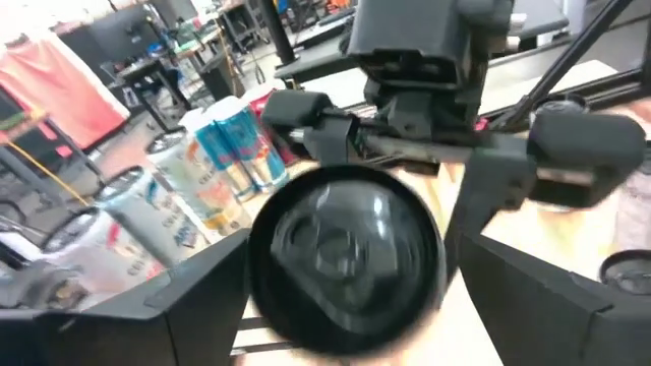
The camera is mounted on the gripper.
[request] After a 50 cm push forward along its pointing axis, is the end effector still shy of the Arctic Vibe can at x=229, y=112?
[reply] no
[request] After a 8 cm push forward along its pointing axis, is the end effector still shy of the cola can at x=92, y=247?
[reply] yes
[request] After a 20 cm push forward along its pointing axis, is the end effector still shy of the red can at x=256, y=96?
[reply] yes
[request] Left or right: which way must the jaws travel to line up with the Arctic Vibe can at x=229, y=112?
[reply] left
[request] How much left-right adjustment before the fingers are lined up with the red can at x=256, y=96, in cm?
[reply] left by 11.9 cm
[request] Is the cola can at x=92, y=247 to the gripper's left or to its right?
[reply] left
